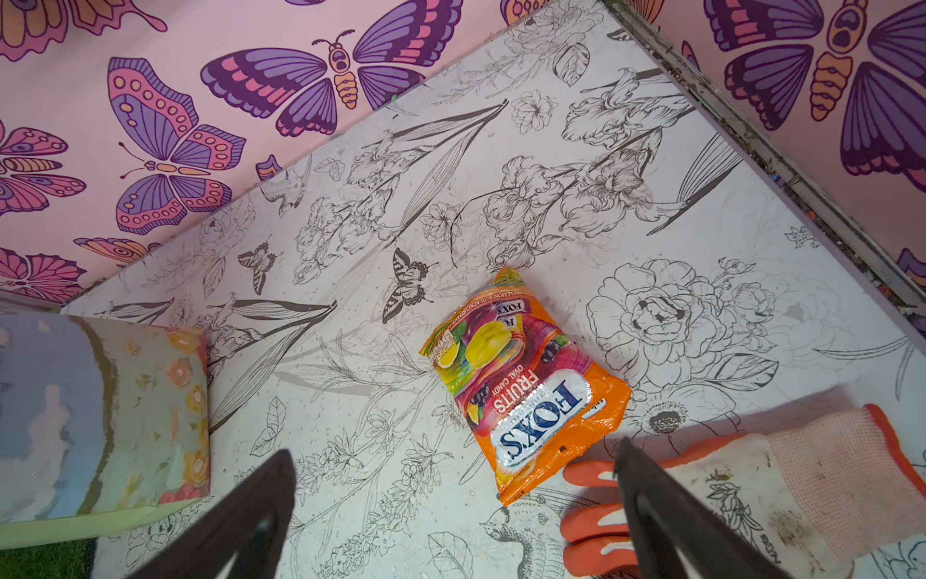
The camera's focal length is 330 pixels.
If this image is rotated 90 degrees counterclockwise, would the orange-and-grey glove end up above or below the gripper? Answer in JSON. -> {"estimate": "above"}
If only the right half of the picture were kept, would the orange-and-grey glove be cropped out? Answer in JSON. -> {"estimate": "no"}
